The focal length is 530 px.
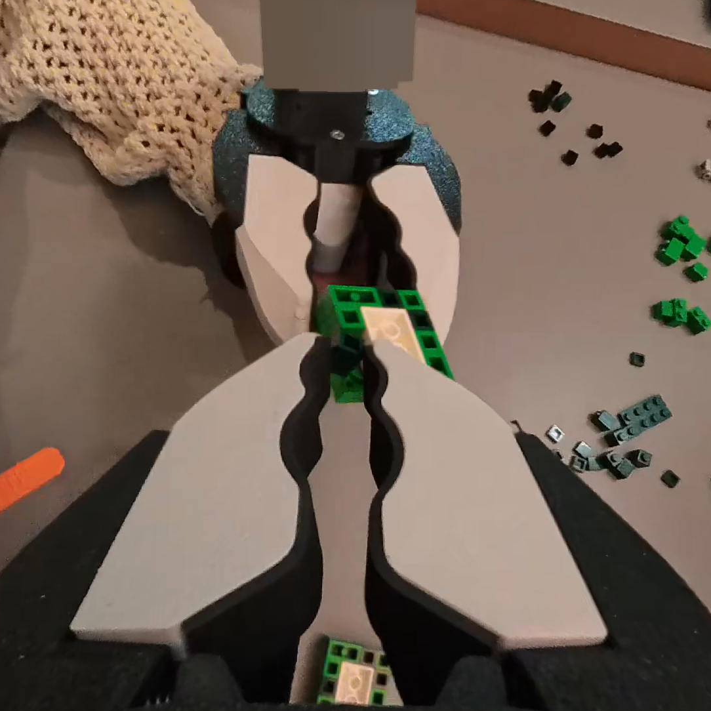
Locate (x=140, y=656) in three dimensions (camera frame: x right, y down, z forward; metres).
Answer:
(-0.025, 0.035, 0.058)

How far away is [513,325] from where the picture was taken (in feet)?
1.110

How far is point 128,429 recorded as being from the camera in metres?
0.280

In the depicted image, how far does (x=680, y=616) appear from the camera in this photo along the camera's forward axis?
0.211 ft

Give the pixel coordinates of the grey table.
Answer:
[97,353]

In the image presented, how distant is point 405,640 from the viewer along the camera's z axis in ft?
0.231

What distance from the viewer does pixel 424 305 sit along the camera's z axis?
16.9 cm

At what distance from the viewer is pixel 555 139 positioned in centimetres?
39.2

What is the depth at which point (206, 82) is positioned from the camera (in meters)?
0.270

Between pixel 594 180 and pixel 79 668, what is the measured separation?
1.364 ft

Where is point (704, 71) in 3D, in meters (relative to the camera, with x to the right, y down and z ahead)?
(0.263, -0.212, 0.419)

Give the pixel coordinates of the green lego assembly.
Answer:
[380,330]

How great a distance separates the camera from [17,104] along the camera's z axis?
11.80 inches
